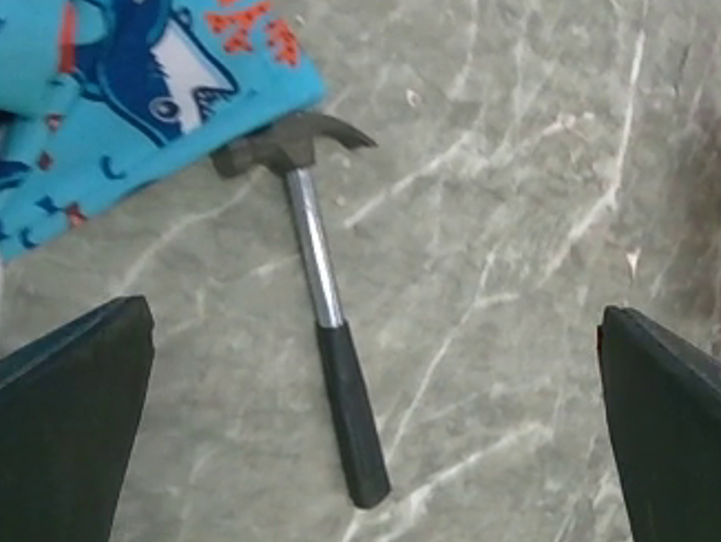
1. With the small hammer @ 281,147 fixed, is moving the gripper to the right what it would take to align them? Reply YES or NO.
NO.
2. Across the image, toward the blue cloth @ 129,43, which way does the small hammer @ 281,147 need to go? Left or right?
left
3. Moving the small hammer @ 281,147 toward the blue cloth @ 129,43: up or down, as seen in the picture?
up
